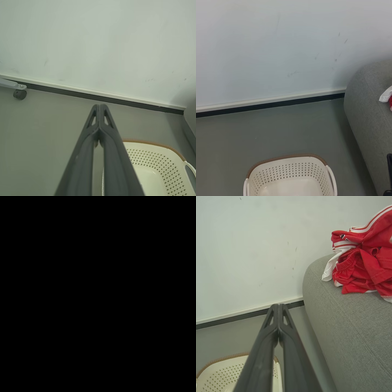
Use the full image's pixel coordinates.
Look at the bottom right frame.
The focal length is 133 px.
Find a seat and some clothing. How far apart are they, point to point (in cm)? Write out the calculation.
Seat: at (367, 337), depth ~ 23.6 cm
Clothing: at (375, 261), depth ~ 25.1 cm
Difference in the image plane ~ 14.6 cm
Depth difference = 25.1 - 23.6 = 1.5 cm
Total distance = sqrt(difference in the image plane**2 + depth difference**2) = sqrt(14.6**2 + 1.5**2) = 14.7 cm
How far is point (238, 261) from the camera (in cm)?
63.4
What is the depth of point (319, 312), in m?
0.394
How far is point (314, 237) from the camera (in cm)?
59.6
